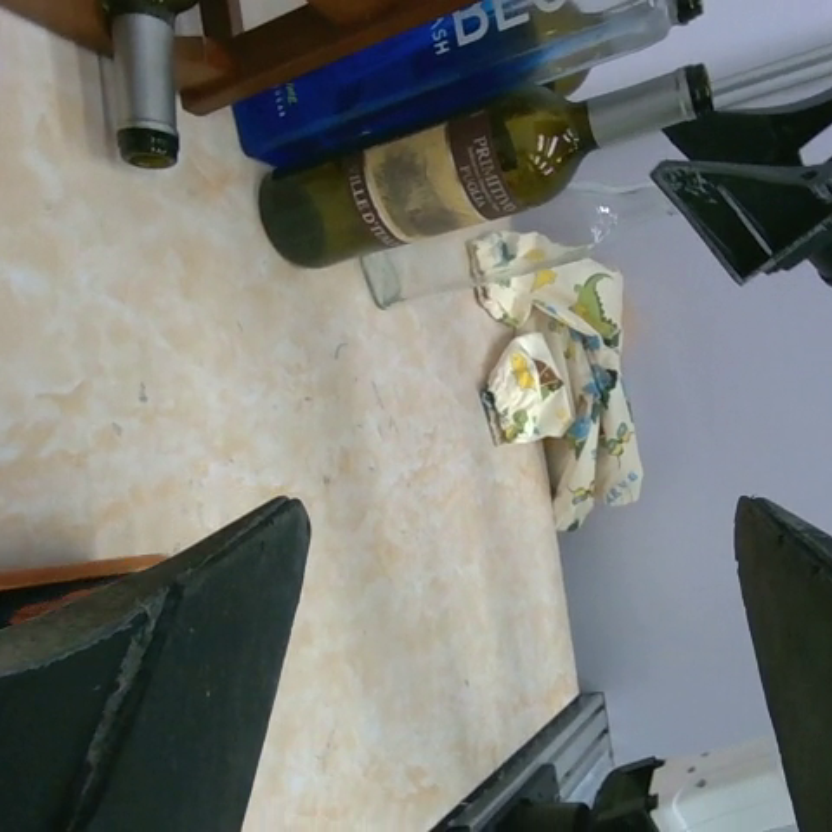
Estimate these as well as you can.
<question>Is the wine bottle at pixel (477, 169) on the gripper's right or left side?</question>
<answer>left</answer>
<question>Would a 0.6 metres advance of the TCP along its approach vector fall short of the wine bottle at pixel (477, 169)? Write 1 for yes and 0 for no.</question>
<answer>0</answer>
